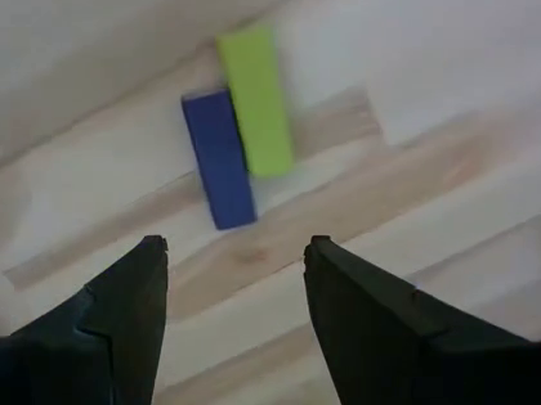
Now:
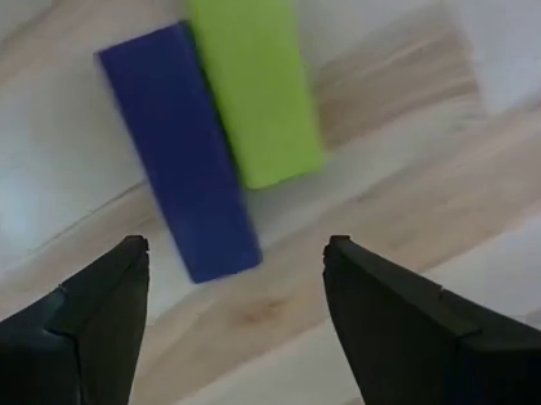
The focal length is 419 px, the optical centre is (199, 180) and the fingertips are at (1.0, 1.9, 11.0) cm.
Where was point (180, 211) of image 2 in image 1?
[214, 188]
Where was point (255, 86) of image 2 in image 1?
[259, 123]
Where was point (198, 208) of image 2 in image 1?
[224, 188]
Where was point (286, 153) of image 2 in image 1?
[273, 159]
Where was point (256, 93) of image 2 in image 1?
[259, 126]
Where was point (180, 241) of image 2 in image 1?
[213, 204]
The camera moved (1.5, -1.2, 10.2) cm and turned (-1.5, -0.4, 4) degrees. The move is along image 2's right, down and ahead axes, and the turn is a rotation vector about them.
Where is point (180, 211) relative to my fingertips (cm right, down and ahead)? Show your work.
In image 1: (214, 188)
Lens distortion: small
With the camera's turn undone = (214, 188) rotated by (1.5, 0.4, -4) degrees = (217, 176)
Shift in x = 217 - 180 = 37 px
Pixels from centre = 217 - 199 = 18 px
Depth = (focal length · move right - pixels from centre · move ahead) / shift = (419 · 1.5 - 18 · 10.2) / 37 = (628.5 - 183.6) / 37 = 444.9 / 37 = 12.0 cm
Right of the camera = (x - centre x) · depth / focal length = (180 - 199) · 12.0 / 419 = -0.5 cm
Down from the camera = (y - centre y) · depth / focal length = (211 - 180) · 12.0 / 419 = 0.9 cm
Offset = (right, down, depth) - fingertips = (-0.5, 0.9, 12.0) - (1.0, 1.9, 11.0) = (-1.5, -1.0, 1.0) cm
Between the fingers? maybe
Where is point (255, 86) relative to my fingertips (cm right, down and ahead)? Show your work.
In image 1: (259, 123)
Lens distortion: small, but the point shifts too little to triangulate reliably
Estimated depth ≈ 10.8 cm
Right of the camera = (x - centre x) · depth / focal length = (255 - 199) · 10.8 / 419 = 1.4 cm
Down from the camera = (y - centre y) · depth / focal length = (86 - 180) · 10.8 / 419 = -2.4 cm
Offset = (right, down, depth) - fingertips = (1.4, -2.4, 10.8) - (1.0, 1.9, 11.0) = (0.4, -4.3, -0.2) cm
Between the fingers? no
